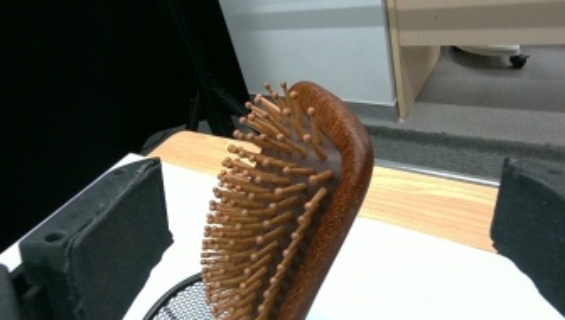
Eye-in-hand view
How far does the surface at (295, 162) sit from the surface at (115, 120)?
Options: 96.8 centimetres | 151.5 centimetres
151.5 centimetres

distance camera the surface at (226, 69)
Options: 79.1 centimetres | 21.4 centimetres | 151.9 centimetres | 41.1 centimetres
151.9 centimetres

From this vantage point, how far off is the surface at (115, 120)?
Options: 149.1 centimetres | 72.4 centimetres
149.1 centimetres

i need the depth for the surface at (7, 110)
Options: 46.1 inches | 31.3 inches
46.1 inches

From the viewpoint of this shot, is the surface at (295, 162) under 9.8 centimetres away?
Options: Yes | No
No

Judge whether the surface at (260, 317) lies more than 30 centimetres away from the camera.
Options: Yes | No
No

